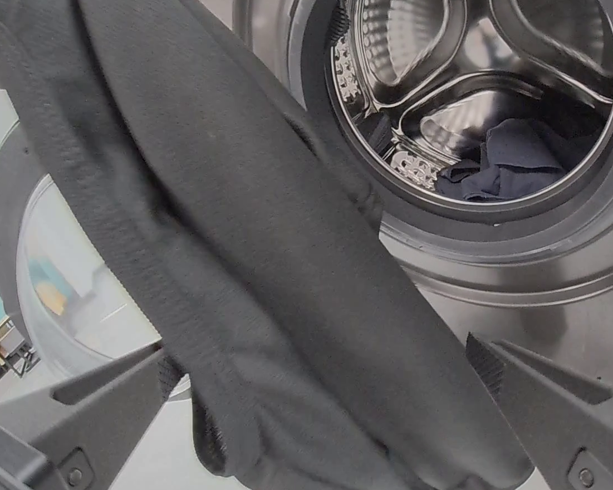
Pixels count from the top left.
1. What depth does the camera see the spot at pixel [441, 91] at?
Maybe 42.9 centimeters.
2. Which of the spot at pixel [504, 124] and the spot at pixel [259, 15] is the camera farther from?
I'd go with the spot at pixel [504, 124].
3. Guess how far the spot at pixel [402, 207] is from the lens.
33.7 centimeters.
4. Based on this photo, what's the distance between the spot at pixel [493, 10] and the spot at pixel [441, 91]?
roughly 16.9 centimeters
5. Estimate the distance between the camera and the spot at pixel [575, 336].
I'd say 24.6 centimeters.
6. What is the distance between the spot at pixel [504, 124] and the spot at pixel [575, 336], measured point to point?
About 29.7 centimeters apart.
